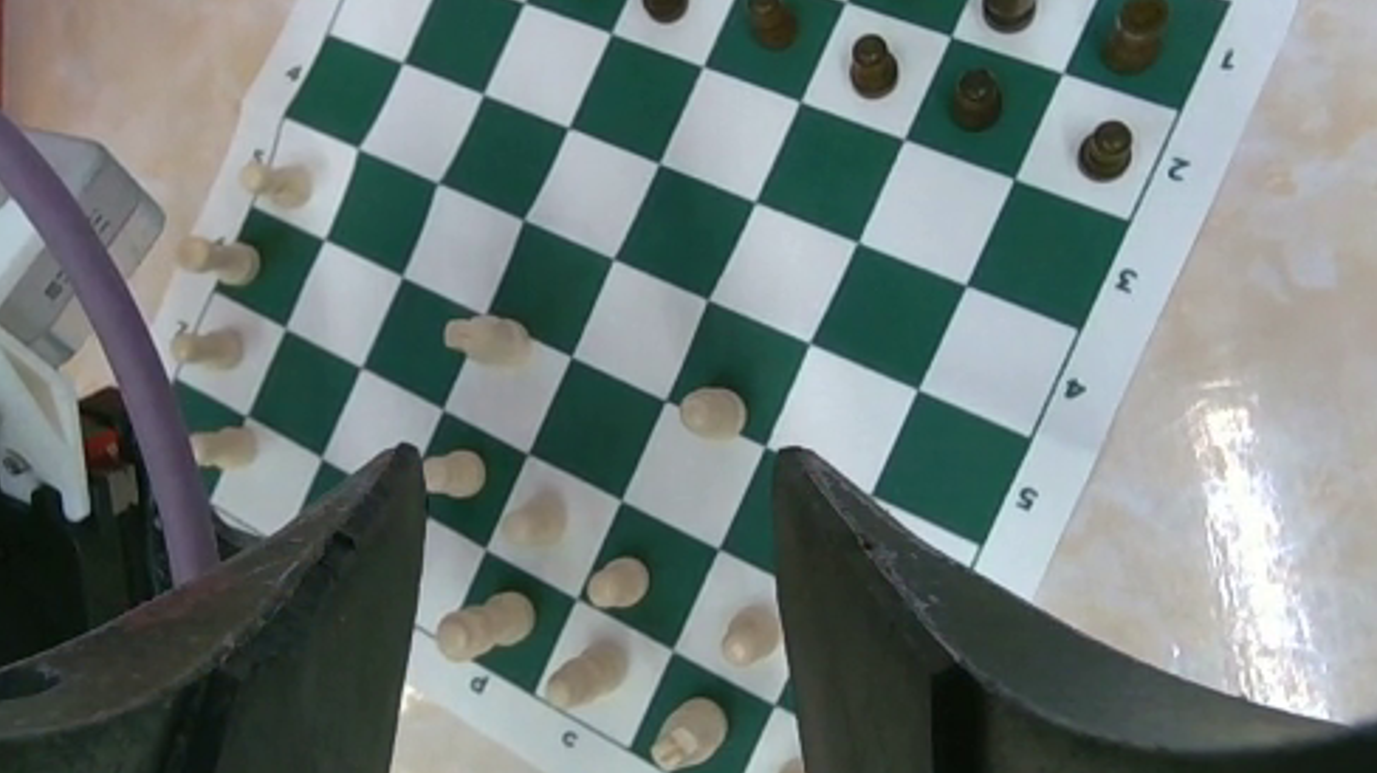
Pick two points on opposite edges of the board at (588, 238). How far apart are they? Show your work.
Physical size ≈ 33.5 cm
Opposite edges: (253, 87), (1091, 465)
Size in pixels = √((1091 - 253)² + (465 - 87)²) = 919 px
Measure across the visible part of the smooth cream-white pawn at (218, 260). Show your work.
Physical size ≈ 3.2 cm
Opposite edges: (175, 254), (259, 267)
Size in pixels = √((259 - 175)² + (267 - 254)²) = 85 px
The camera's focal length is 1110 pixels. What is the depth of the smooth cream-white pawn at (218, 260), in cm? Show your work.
Distance from the camera = focal length · physical size / size in pixels = 1110 · 3.2 / 85 = 41.8 cm
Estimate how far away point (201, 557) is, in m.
0.168
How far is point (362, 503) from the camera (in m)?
0.117
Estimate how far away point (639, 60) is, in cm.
39.2
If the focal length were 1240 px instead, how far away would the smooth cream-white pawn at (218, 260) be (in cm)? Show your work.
Distance from the camera = focal length · physical size / size in pixels = 1240 · 3.2 / 85 = 46.7 cm
